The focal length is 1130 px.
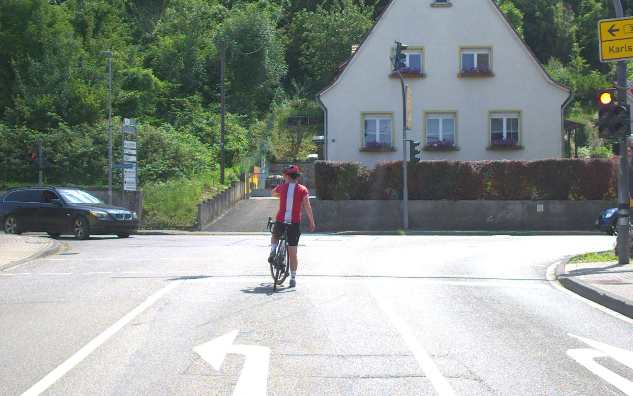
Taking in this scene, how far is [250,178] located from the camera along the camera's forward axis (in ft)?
168

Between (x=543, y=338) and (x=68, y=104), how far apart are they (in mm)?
38801

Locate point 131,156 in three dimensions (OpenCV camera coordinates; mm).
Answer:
(-7230, -1463, 44518)

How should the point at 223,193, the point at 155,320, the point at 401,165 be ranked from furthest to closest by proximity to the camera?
the point at 223,193
the point at 401,165
the point at 155,320

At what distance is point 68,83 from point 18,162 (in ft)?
17.3

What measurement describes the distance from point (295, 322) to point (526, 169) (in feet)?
96.8

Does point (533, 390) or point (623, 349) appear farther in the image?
point (623, 349)

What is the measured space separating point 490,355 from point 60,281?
8.71 meters

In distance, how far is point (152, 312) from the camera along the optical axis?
1248 centimetres

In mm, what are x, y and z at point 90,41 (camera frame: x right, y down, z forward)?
(-10830, -7341, 54632)

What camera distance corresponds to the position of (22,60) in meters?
53.5

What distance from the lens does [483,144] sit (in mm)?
45682

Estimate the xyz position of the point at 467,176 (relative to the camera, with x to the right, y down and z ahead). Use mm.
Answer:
(5480, -617, 40334)

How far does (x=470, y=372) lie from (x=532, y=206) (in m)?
31.8

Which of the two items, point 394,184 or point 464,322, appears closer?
point 464,322

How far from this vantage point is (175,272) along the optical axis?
18.0 meters

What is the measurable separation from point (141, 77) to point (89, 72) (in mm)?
8140

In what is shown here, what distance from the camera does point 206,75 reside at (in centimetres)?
6578

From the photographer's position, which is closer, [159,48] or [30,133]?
[30,133]

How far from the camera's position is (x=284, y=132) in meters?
65.3

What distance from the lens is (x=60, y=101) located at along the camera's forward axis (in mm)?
46404

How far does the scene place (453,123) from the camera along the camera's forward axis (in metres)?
46.1

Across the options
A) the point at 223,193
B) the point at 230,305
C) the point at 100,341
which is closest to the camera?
the point at 100,341
